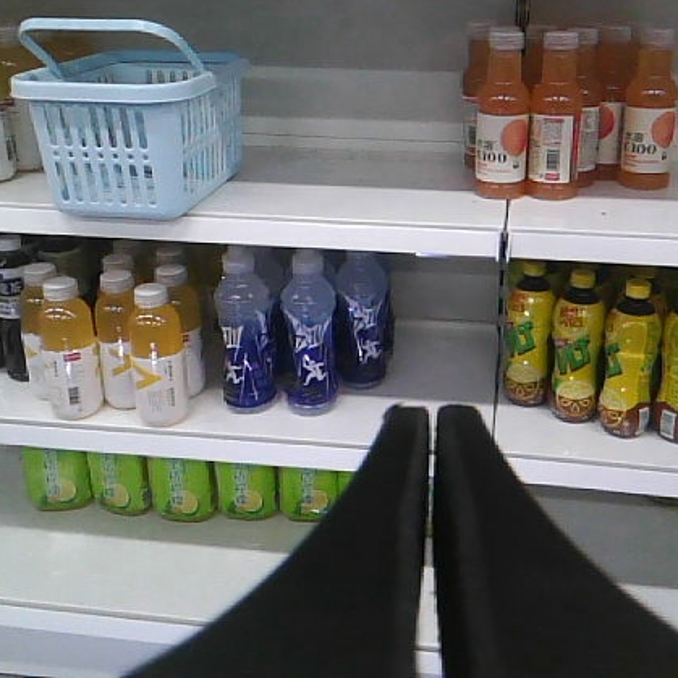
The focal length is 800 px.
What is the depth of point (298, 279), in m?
1.030
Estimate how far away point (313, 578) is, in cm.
7.3
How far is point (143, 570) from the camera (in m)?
1.167
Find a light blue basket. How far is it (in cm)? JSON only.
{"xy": [136, 127], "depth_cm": 84.4}
